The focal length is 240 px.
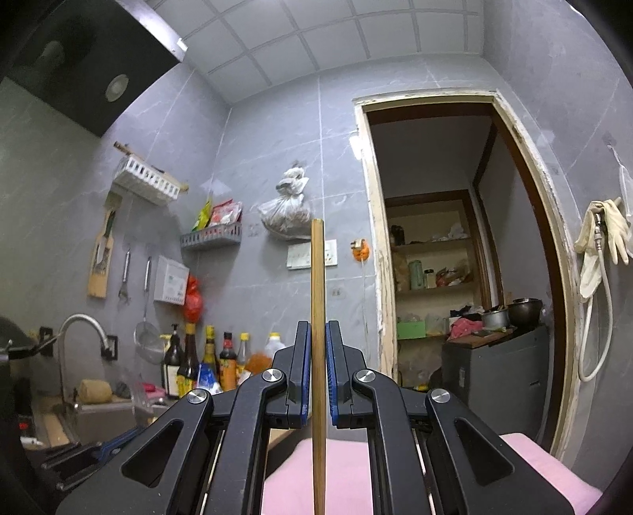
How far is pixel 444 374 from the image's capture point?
1.21m

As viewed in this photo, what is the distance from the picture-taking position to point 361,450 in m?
0.37

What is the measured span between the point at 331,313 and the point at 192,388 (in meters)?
0.49

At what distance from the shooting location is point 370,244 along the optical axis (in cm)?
75.5

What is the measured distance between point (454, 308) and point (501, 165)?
1.17 meters

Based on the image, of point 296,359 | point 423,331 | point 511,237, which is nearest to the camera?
point 296,359

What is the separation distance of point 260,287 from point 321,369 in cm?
76.8

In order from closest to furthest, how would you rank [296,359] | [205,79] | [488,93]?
[296,359]
[488,93]
[205,79]

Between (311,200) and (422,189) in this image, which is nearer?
(311,200)

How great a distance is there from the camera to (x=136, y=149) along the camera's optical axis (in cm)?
67.0

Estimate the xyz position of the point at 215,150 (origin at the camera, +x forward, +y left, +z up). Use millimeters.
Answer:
(1135, 534, 615)

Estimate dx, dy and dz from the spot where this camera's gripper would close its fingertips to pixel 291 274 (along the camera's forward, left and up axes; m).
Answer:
(0.687, 0.077, 0.003)

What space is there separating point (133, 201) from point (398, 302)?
192.2 cm

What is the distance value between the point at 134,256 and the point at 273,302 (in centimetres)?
53.0

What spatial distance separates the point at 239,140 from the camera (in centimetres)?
111.6

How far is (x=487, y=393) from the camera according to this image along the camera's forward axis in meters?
0.76

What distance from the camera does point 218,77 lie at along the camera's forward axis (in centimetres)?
102.5

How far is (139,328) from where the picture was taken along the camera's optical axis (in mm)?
661

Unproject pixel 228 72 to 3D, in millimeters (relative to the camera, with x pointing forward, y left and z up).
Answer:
(1000, 487, 1095)

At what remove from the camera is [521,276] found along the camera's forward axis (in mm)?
1072

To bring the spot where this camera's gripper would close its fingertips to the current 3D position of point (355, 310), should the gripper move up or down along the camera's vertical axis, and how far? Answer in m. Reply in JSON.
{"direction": "down", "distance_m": 0.102}

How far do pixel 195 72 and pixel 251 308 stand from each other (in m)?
1.31

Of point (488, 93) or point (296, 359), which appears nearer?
point (296, 359)

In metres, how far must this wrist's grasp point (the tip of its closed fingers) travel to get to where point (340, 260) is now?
0.65

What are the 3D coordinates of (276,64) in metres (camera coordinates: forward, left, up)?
(0.995, 0.208, 1.105)

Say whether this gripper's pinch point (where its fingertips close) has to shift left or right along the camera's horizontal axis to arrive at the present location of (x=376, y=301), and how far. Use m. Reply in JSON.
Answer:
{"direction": "right", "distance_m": 0.187}

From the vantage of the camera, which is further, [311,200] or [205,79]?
[205,79]
